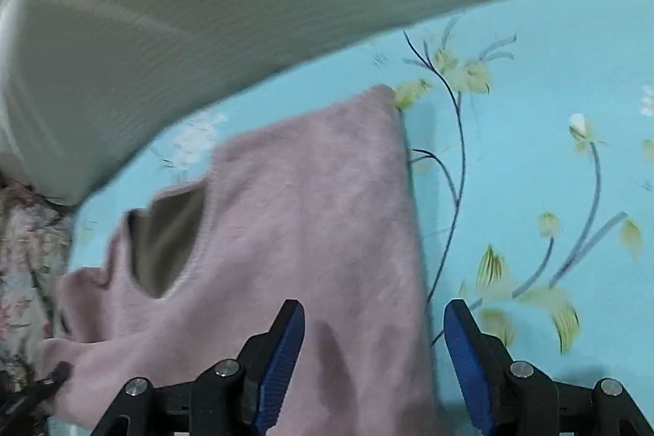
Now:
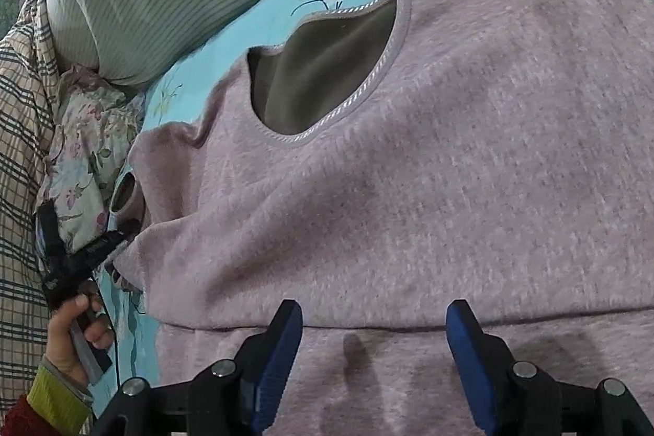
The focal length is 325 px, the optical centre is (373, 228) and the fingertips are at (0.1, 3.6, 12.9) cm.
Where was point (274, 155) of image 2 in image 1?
[147, 313]
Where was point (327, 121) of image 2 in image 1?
[176, 288]
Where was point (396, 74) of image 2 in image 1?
[215, 248]
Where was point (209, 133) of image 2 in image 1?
[110, 279]
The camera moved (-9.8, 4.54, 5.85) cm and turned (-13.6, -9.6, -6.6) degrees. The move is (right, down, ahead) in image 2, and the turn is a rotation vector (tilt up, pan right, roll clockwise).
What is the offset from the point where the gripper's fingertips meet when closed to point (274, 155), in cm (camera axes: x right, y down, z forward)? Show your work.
Same point in image 1: (147, 313)
Lens distortion: too large to triangulate
Estimated depth ≈ 20.9 cm
Right of the camera ≈ -6.7 cm
Down from the camera ≈ -5.0 cm
From the fingertips = (right, down, depth) - fingertips = (-6.7, -5.0, 20.9) - (0.1, 3.6, 12.9) = (-6.8, -8.6, 8.0) cm
If I closed now, would that point be between the fingertips? no
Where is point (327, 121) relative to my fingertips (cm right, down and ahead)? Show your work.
Same point in image 1: (176, 288)
Lens distortion: too large to triangulate
Estimated depth ≈ 18.6 cm
Right of the camera ≈ -2.7 cm
Down from the camera ≈ -6.4 cm
From the fingertips = (right, down, depth) - fingertips = (-2.7, -6.4, 18.6) - (0.1, 3.6, 12.9) = (-2.8, -10.0, 5.7) cm
If I closed now, would that point be between the fingertips? no
